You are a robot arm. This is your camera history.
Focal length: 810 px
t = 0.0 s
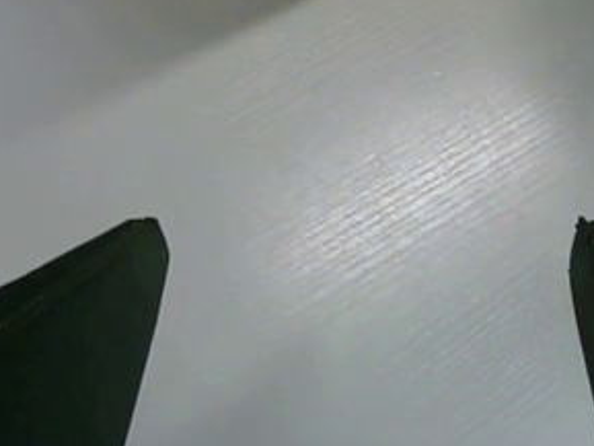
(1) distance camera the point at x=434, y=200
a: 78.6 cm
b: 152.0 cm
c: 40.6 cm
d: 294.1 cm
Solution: c
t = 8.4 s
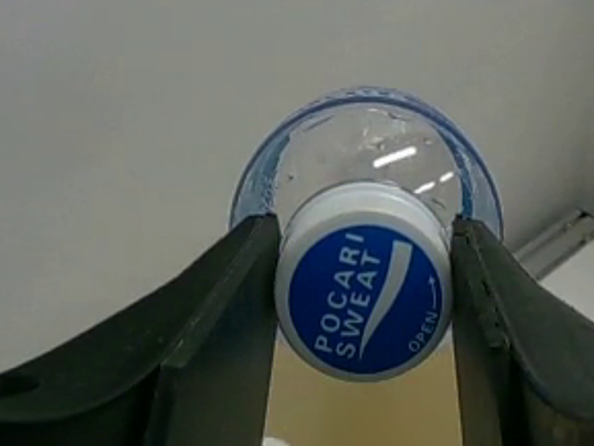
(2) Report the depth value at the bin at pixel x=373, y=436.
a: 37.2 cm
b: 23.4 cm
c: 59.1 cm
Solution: c
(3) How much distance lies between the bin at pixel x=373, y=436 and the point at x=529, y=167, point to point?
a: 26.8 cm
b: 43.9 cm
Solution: b
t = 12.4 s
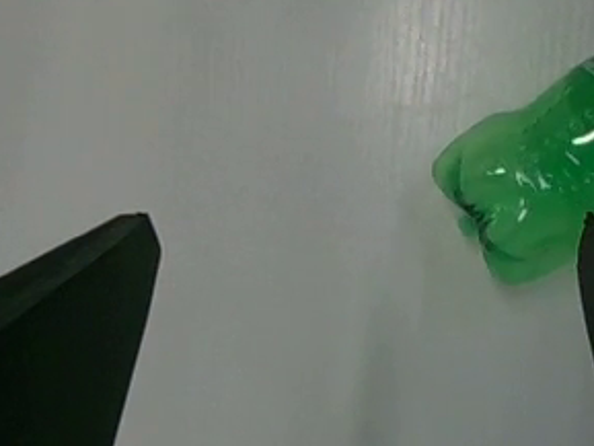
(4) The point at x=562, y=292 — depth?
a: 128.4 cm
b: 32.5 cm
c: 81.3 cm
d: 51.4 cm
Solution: b
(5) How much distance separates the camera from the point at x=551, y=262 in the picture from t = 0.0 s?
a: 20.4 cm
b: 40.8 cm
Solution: b
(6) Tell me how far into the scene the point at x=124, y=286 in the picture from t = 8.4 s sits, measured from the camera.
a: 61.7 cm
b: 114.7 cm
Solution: a
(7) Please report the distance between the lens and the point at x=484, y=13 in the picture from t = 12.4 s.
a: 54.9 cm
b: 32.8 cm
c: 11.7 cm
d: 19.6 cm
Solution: b
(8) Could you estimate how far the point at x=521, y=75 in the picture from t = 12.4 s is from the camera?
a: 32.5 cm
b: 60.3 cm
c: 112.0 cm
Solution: a
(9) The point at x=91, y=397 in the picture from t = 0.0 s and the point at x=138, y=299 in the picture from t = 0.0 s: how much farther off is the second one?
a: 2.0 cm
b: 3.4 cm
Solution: a
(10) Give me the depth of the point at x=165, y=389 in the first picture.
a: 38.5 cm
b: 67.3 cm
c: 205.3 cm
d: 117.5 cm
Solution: a
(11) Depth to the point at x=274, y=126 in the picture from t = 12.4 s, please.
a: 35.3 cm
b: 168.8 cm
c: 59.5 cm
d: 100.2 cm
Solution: a
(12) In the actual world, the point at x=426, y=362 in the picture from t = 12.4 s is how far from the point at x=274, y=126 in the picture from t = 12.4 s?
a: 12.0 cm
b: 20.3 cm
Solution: a
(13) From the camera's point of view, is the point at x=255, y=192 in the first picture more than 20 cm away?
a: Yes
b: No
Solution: a
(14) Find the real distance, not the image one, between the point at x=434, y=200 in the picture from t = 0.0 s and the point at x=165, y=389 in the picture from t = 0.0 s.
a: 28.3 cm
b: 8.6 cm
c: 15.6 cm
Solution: c
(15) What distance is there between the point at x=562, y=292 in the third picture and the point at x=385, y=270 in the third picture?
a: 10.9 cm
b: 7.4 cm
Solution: b
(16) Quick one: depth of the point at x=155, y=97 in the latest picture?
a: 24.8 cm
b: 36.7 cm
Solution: b
